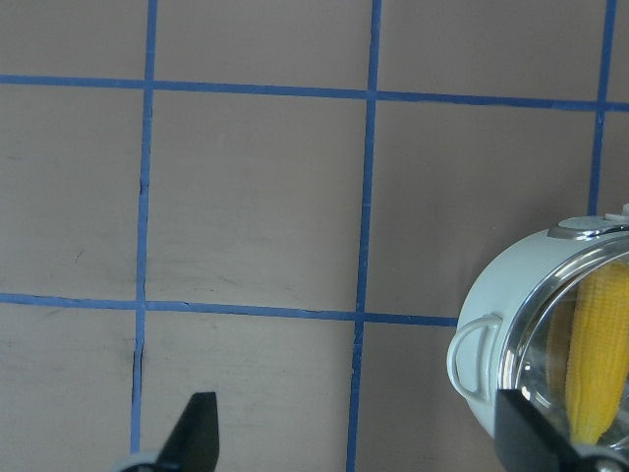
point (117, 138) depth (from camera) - 49.2 centimeters
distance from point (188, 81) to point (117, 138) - 9.9 centimeters
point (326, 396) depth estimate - 49.9 centimeters
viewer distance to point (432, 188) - 48.8 centimeters
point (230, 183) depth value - 49.2 centimeters
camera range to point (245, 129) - 49.0 centimeters
